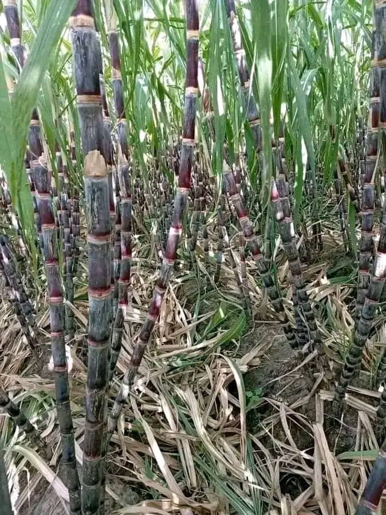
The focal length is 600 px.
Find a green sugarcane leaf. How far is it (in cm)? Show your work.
Pixel: (302, 112)
Endpoints: (290, 51), (314, 182)
Span in the image = sqrt((314 - 290)^2 + (182 - 51)^2) = 133 px
Physical span ≈ 45.0 cm
Depth = focal length * physical span / span in the image = 600 * 45.0 / 133 = 203.0 cm
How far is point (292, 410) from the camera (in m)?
2.808
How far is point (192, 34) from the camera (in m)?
1.816
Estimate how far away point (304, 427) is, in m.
2.741
